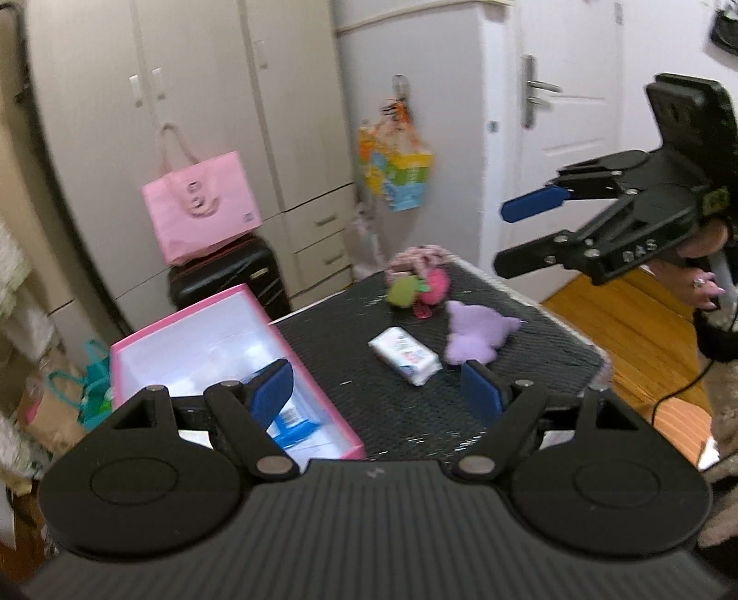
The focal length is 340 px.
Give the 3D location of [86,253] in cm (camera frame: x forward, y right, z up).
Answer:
(82.6, -92.8, 10.1)

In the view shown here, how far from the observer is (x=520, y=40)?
2.294 ft

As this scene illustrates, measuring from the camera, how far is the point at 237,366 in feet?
1.510

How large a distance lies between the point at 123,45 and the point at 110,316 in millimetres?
1022

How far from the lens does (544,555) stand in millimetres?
34

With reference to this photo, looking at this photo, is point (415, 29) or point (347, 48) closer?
point (415, 29)

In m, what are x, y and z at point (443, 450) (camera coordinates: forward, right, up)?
(0.342, 0.078, -0.182)

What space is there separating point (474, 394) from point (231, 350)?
0.427 m

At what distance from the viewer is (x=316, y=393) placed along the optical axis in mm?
295

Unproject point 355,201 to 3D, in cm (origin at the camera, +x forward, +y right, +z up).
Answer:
(147.6, -7.3, 36.4)

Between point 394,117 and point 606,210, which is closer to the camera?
point 606,210

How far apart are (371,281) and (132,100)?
0.893m

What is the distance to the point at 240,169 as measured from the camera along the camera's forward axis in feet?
3.172

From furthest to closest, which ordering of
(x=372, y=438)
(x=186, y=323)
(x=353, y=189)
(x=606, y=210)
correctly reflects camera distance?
(x=353, y=189), (x=186, y=323), (x=372, y=438), (x=606, y=210)

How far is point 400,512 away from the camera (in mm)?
46

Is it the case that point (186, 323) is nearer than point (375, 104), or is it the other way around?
point (186, 323)

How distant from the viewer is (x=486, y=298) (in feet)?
1.749

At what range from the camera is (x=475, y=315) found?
0.451 m

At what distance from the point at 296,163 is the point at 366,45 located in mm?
512

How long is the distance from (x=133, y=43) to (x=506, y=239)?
4.379 feet

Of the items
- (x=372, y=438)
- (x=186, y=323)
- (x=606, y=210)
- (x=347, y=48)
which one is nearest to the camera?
(x=606, y=210)

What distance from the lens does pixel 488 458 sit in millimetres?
63

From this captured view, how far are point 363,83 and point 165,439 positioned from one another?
4.266 ft
